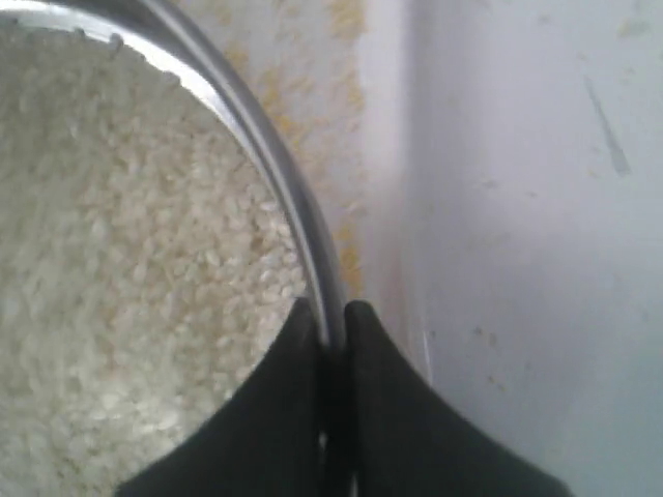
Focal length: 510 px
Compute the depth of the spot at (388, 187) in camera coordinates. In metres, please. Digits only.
0.183
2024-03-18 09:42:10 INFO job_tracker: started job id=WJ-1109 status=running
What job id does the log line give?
WJ-1109
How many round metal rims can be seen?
There is one round metal rim.
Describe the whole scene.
A shiny, curved metal rim surrounds a lot of small pale grains on the left. Dark gripper parts reach in from the bottom over the rim. To the right is a pale, whitish surface with a raised ridge, some yellowish specks and a thin grey mark.
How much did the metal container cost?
I can't tell its price from the photo.
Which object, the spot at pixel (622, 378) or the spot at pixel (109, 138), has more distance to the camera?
spot at pixel (622, 378)
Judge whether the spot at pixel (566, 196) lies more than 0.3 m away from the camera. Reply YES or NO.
NO
